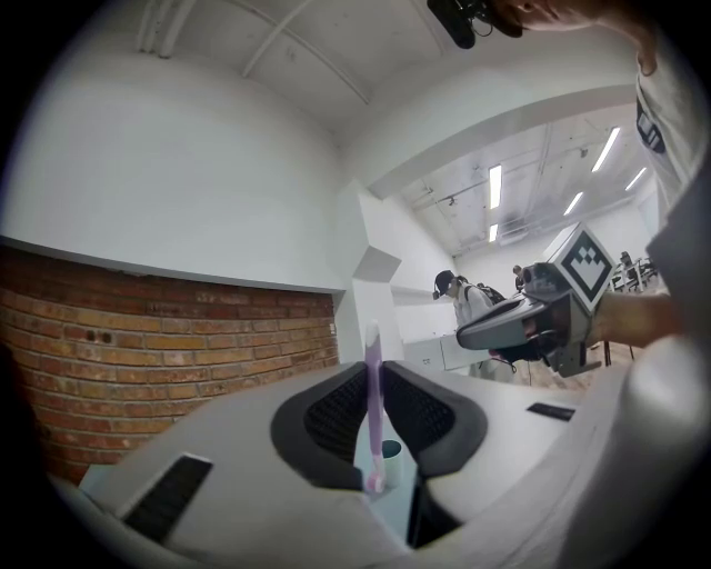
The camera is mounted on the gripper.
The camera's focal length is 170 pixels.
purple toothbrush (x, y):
[371, 406]
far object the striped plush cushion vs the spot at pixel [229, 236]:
Not in the image
